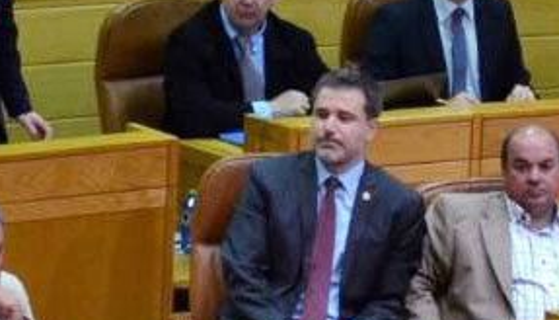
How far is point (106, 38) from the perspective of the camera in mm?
14122

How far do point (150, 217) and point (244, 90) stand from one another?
1.35 metres

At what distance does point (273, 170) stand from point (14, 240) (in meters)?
0.81

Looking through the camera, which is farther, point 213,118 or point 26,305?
point 213,118

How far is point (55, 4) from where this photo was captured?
15.6 meters

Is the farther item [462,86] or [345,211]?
[462,86]

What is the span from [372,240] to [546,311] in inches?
17.0

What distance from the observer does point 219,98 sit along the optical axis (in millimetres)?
14003

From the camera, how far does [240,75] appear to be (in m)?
14.1

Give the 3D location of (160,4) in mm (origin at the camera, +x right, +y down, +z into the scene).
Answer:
(-326, -425, 14256)

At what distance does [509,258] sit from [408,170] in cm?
130

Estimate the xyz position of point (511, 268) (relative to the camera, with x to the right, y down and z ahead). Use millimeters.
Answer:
(537, 251, 12030)

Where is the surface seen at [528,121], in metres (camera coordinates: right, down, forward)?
(0.65, -0.10, 13.57)

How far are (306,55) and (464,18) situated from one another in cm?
52

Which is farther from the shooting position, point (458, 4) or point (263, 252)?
point (458, 4)

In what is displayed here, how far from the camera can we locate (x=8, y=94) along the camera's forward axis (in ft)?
43.3

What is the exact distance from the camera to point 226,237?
12.0m

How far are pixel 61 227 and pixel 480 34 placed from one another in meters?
2.38

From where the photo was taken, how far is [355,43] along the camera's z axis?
14904 mm

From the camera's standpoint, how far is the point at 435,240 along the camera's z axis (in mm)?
12110

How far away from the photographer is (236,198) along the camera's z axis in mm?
12202
